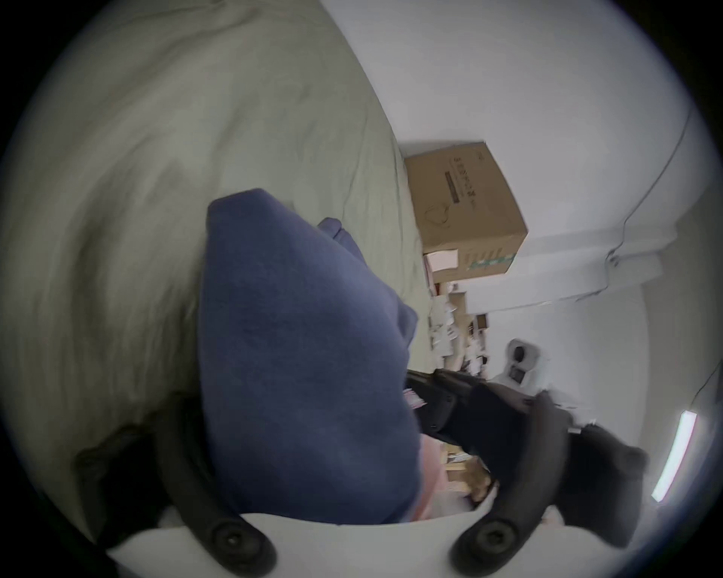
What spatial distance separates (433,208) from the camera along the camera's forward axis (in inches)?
35.72

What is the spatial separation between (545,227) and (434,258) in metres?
1.714

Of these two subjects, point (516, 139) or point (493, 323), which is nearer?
point (516, 139)

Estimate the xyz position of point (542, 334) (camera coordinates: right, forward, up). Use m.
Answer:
(3.031, 2.711, -0.750)

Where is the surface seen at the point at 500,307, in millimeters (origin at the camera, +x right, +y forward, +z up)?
(2158, 2882, -267)

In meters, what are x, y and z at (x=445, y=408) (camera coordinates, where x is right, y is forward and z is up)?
(0.057, 0.125, -0.081)

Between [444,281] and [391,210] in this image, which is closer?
[391,210]

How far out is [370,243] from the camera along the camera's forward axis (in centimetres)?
25.6

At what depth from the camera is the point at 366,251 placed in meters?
0.238

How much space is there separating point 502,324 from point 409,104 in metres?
3.390

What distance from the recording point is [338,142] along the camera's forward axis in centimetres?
20.8

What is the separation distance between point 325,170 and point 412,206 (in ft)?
2.627

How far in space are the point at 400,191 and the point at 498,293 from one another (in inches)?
113.55

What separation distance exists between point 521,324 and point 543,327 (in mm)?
455

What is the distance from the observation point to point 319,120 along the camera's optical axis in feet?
0.559

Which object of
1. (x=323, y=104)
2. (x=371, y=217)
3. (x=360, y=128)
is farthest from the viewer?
(x=360, y=128)

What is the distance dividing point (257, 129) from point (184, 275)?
0.324 ft

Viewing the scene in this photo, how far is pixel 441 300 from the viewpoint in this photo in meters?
0.960

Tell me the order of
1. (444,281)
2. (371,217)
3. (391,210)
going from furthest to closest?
1. (444,281)
2. (391,210)
3. (371,217)

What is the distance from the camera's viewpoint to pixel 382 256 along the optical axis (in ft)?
0.965

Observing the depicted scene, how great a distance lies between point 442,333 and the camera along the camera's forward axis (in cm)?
86.8

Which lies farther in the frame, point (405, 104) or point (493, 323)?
point (493, 323)

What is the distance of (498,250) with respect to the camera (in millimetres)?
870
